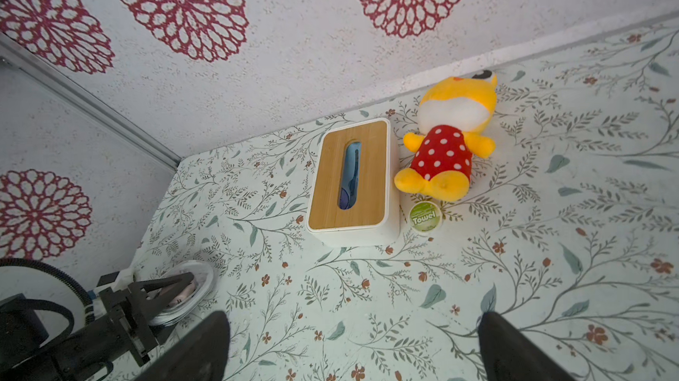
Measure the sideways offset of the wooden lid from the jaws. Left: 11 millimeters
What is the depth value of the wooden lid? 399 millimeters
